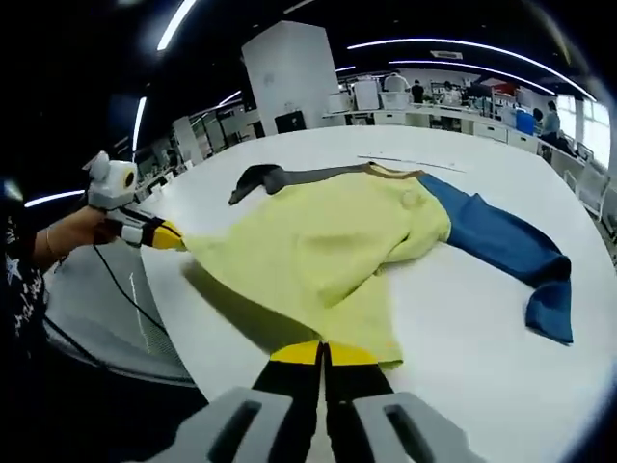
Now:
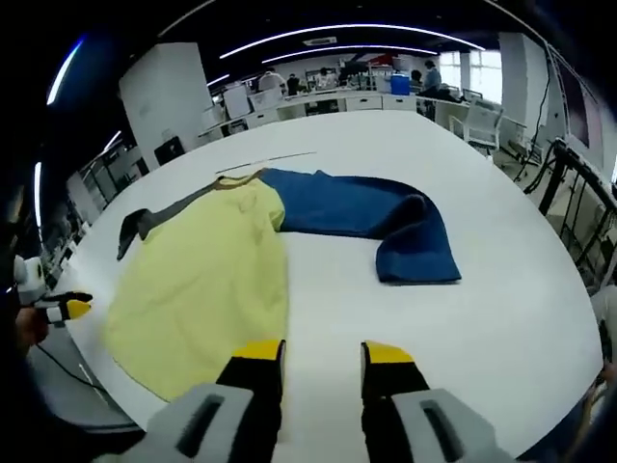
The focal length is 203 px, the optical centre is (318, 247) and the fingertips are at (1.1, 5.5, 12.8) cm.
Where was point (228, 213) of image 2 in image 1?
[386, 201]
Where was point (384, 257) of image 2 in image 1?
[533, 303]
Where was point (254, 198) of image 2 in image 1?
[417, 197]
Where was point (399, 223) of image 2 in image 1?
[548, 276]
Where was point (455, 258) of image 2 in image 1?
[571, 322]
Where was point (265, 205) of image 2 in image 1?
[430, 210]
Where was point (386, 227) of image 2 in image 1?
[538, 276]
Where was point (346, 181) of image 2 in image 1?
[501, 215]
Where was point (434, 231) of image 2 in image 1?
[566, 293]
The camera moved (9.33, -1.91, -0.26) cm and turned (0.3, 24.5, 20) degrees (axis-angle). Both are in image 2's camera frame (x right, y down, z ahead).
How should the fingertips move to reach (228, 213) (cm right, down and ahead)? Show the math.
Match in image 1: (386, 201)
Lens distortion: too large to triangulate
Estimated depth ≈ 30.7 cm
Right of the camera ≈ -14.9 cm
Down from the camera ≈ -5.6 cm
From the fingertips = (right, down, depth) − fingertips = (-14.9, -5.6, 30.7) − (1.1, 5.5, 12.8) = (-16.0, -11.1, 17.9) cm
Would closing now pinch that exact spot? no
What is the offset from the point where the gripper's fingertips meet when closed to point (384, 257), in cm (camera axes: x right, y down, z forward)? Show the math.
Match in image 1: (533, 303)
Lens distortion: too large to triangulate
Estimated depth ≈ 19.2 cm
Right of the camera ≈ 6.4 cm
Down from the camera ≈ 0.9 cm
From the fingertips = (right, down, depth) − fingertips = (6.4, 0.9, 19.2) − (1.1, 5.5, 12.8) = (5.3, -4.6, 6.4) cm
Would closing now pinch that exact spot? no
